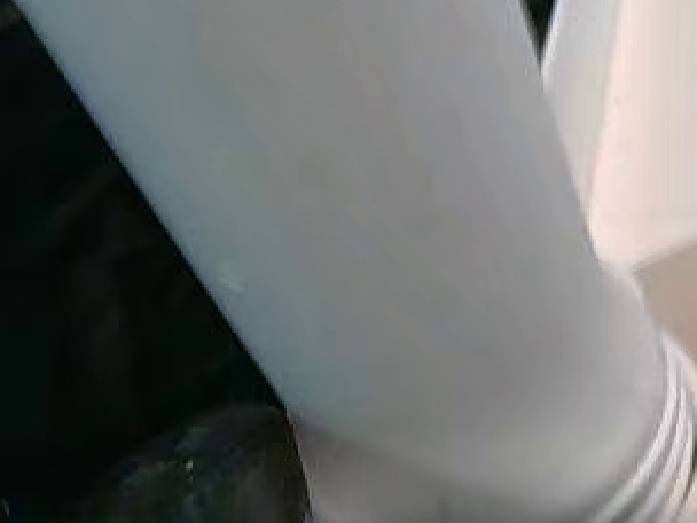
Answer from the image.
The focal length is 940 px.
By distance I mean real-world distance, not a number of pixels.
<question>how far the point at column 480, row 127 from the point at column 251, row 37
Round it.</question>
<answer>2 centimetres</answer>
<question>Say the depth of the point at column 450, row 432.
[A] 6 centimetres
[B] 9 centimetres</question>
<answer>B</answer>
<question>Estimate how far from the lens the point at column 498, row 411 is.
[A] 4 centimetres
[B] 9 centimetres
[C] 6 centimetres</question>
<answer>B</answer>
